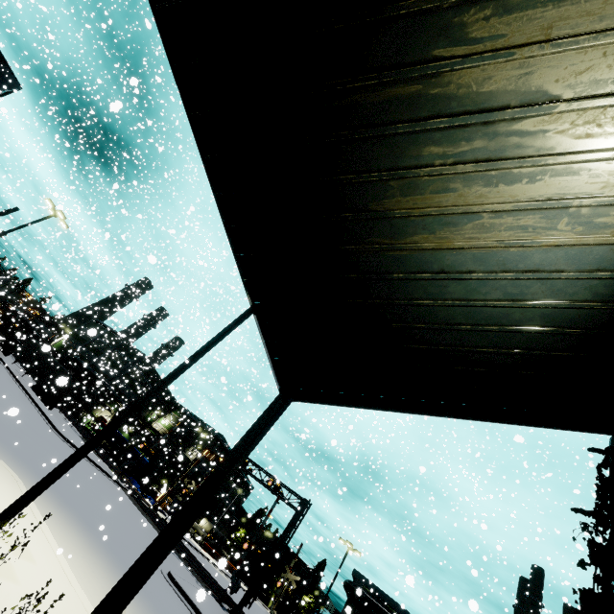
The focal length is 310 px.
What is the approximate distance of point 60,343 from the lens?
226 feet

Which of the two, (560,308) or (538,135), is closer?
(538,135)

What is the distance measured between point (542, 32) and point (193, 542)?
61863 mm

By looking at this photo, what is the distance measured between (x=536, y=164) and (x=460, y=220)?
35.0 inches

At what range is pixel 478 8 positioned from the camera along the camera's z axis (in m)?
2.68

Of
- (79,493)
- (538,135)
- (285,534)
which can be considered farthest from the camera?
(285,534)

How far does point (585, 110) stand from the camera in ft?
9.62

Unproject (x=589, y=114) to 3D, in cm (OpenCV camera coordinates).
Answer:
(271, -185, 295)

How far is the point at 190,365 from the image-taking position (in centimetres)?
870

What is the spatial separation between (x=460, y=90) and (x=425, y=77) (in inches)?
14.5

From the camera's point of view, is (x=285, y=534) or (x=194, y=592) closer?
(x=194, y=592)

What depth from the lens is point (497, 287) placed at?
426cm

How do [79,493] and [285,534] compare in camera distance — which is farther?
[285,534]

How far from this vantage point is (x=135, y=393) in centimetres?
6206

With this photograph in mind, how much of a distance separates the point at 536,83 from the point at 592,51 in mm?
413

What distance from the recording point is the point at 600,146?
3.07 m

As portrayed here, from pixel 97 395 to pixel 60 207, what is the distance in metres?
61.2

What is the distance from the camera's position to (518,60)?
2824 millimetres

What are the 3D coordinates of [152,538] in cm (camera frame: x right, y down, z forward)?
(-1133, 1695, 2245)

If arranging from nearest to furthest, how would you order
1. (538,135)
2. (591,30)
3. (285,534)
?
(591,30), (538,135), (285,534)

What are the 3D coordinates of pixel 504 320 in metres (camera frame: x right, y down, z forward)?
(2.93, 0.21, 4.57)

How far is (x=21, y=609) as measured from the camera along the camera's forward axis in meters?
4.71

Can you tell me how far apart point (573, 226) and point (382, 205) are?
2199 mm
